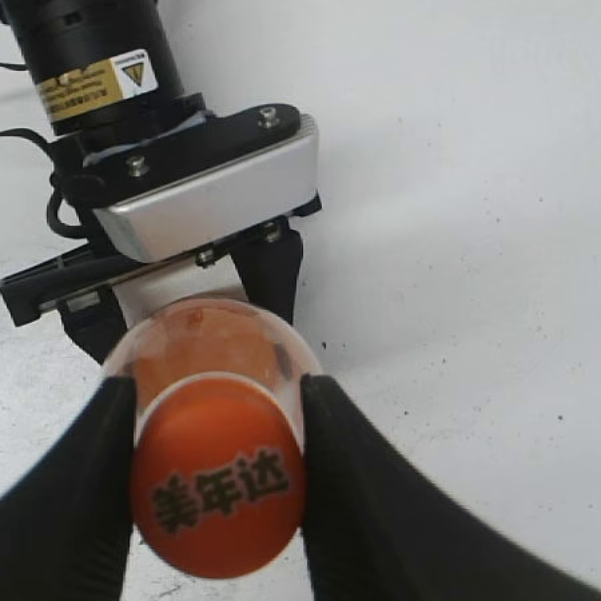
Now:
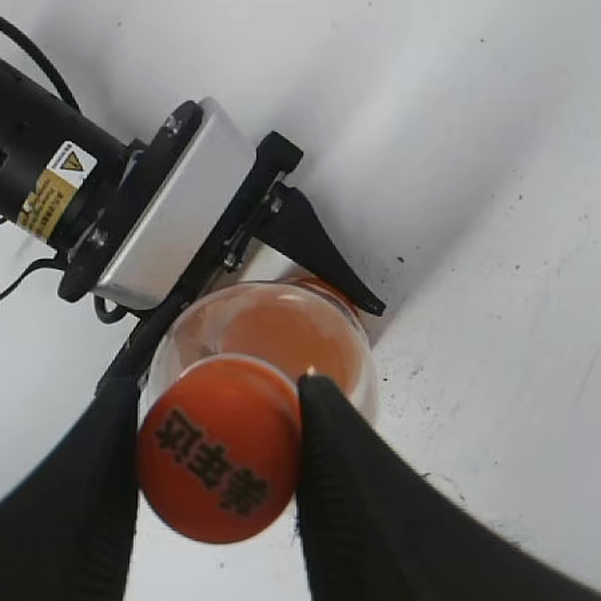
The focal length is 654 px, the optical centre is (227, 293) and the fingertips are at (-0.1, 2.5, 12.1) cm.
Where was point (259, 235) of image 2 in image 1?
[236, 249]
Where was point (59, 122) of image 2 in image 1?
[147, 27]
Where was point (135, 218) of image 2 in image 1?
[183, 174]
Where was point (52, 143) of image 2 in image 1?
[129, 41]
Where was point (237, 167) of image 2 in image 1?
[295, 194]
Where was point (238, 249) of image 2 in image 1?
[217, 250]
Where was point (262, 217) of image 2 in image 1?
[255, 238]
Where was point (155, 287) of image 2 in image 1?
[157, 248]
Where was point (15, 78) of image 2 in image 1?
out of view
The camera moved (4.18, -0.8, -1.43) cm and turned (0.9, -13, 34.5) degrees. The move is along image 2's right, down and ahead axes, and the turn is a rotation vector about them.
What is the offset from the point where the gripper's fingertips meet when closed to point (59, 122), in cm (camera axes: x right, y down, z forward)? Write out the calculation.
Match in image 1: (147, 27)
Lens distortion: small
With the camera's turn undone = (147, 27) rotated by (-0.9, 13, -34.5) degrees = (158, 92)
Shift in x = 158 − 59 = 99 px
Pixels from centre = 158 − 227 = -69 px
Depth = (focal length × move right − pixels from centre × move ahead) ÷ shift = (654 × 4.18 − (-69) × (-1.43)) ÷ 99 = (2733.72 − 98.67) ÷ 99 = 2635.05 ÷ 99 = 26.6 cm
Right of the camera = (x − centre x) × depth ÷ focal length = (59 − 227) × 26.6 ÷ 654 = -6.8 cm
Down from the camera = (y − centre y) × depth ÷ focal length = (122 − 293) × 26.6 ÷ 654 = -7.0 cm
Offset = (right, down, depth) − fingertips = (-6.8, -7.0, 26.6) − (-0.1, 2.5, 12.1) = (-6.7, -9.5, 14.5) cm
Between the fingers? no
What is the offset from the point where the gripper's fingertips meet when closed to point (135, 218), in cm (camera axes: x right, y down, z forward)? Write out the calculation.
Match in image 1: (183, 174)
Lens distortion: small
With the camera's turn undone = (183, 174) rotated by (-0.9, 13, -34.5) degrees = (266, 186)
Shift in x = 266 − 135 = 131 px
Pixels from centre = 266 − 227 = 39 px
Depth = (focal length × move right − pixels from centre × move ahead) ÷ shift = (654 × 4.18 − 39 × (-1.43)) ÷ 131 = (2733.72 − (-55.77)) ÷ 131 = 2789.49 ÷ 131 = 21.3 cm
Right of the camera = (x − centre x) × depth ÷ focal length = (135 − 227) × 21.3 ÷ 654 = -3.0 cm
Down from the camera = (y − centre y) × depth ÷ focal length = (218 − 293) × 21.3 ÷ 654 = -2.4 cm
Offset = (right, down, depth) − fingertips = (-3.0, -2.4, 21.3) − (-0.1, 2.5, 12.1) = (-2.9, -4.9, 9.2) cm
Between the fingers? no
